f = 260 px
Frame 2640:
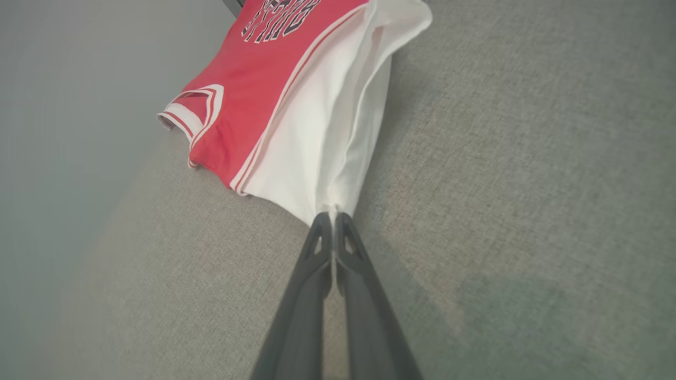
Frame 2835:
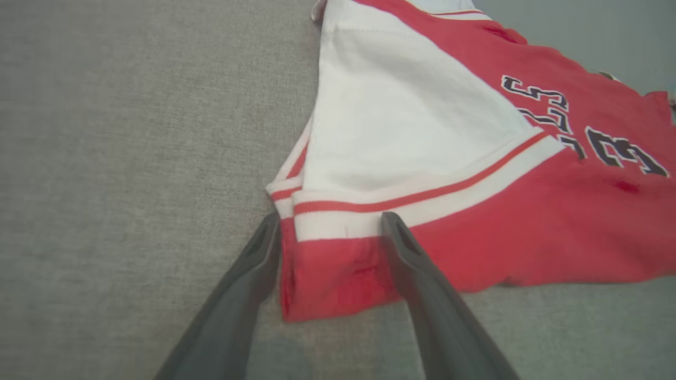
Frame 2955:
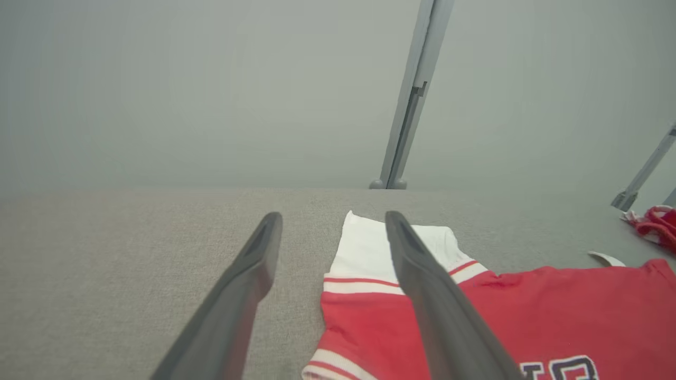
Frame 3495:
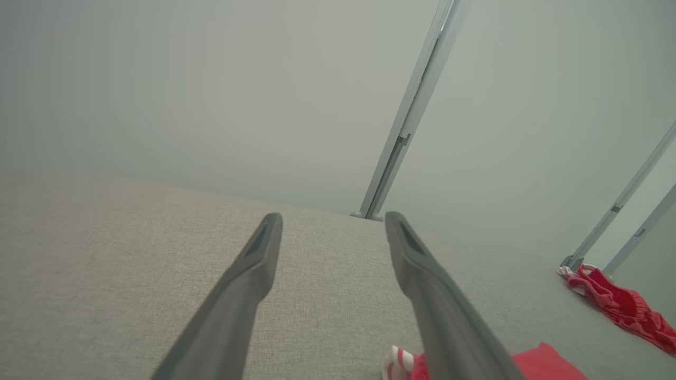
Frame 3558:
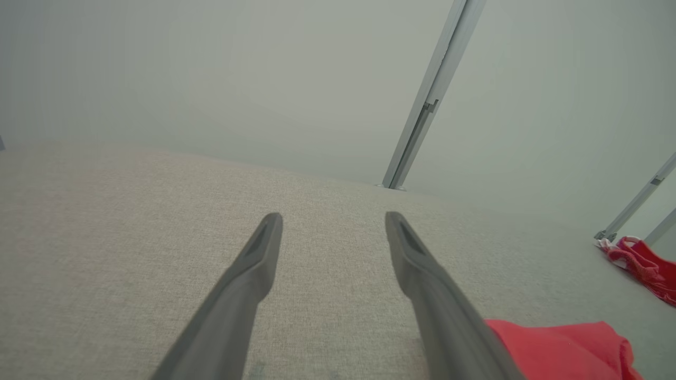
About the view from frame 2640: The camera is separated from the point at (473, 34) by 6 inches.
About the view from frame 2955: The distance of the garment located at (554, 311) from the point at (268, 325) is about 10 inches.
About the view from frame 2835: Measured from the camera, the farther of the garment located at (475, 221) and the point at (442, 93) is the point at (442, 93).
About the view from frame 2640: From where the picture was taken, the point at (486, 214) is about 5 inches away.
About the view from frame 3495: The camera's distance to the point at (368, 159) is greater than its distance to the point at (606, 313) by 12 inches.
